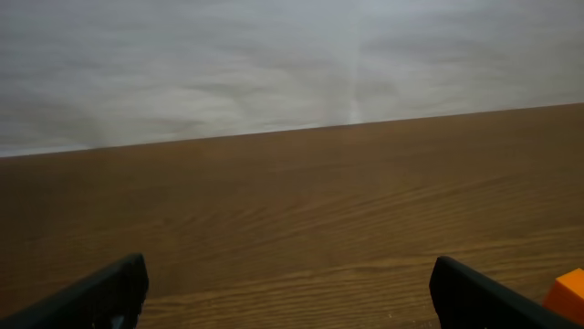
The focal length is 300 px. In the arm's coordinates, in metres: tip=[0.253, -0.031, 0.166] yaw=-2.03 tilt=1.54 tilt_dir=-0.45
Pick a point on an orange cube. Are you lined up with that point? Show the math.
Orange cube: pixel (568, 294)
Going straight down, the gripper lands: below the image
Gap right in the image ≈ 0.194 m
Gap up in the image ≈ 0.087 m
Image right, in the arm's axes = (cos(yaw), sin(yaw)) = (cos(-2.03), sin(-2.03)) = (-0.443, -0.896)
Image up, in the arm's axes = (-sin(yaw), cos(yaw)) = (0.896, -0.443)
Move = gap right × image right + gap up × image up = 0.194 × (-0.443, -0.896) + 0.087 × (0.896, -0.443) = (-0.008, -0.212) m
Target = tip + move = (0.253, -0.031) + (-0.008, -0.212) = (0.245, -0.243) m
Length of the move = √((-0.008)² + (-0.212)²) = 0.212 m
Lined up (within 0.02 m)? 0.212 ≥ 0.02, so no
